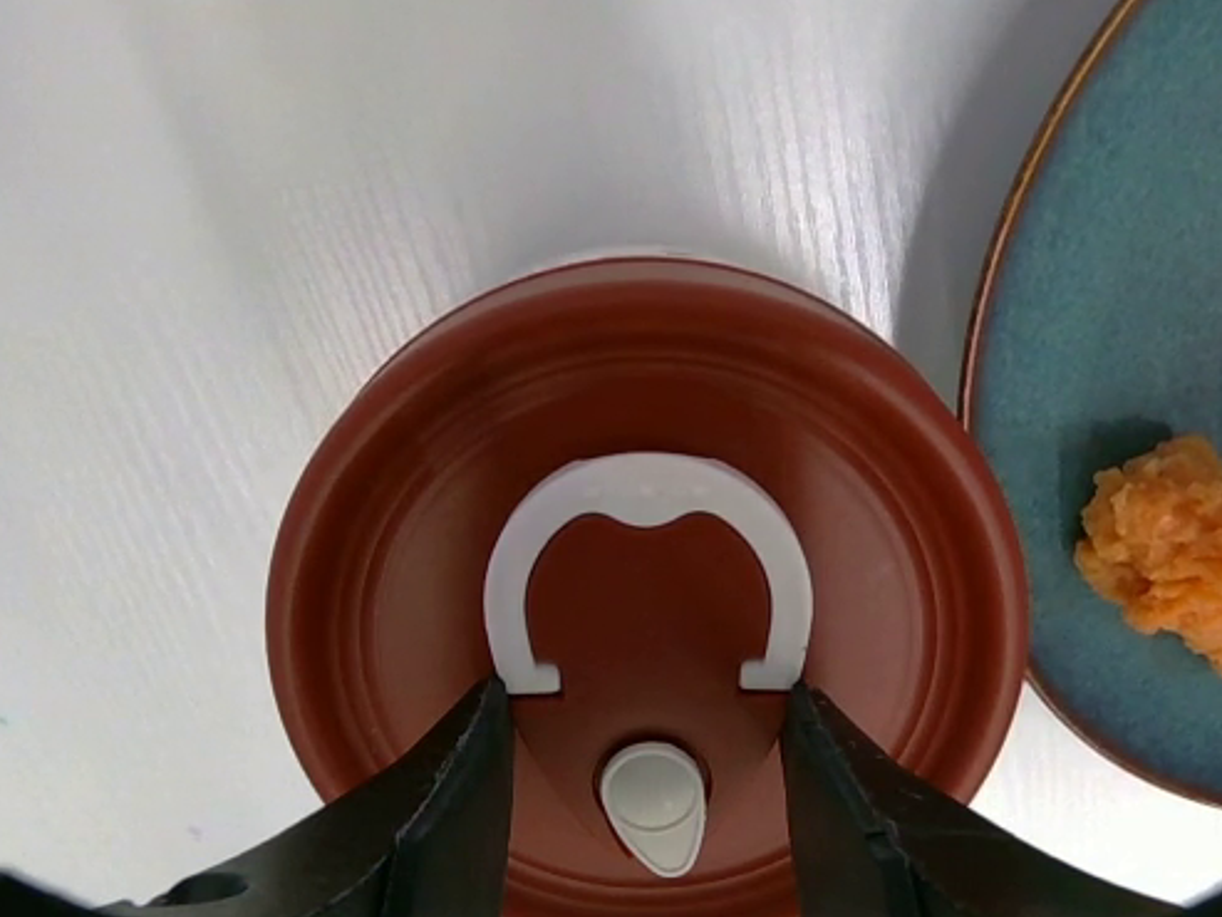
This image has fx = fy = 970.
**The dark red lid seen at [625, 355] to the small white button seen at [653, 784], how far?**
6.3cm

**3cm wide hole, the small white button seen at [653, 784] pass or not**
yes

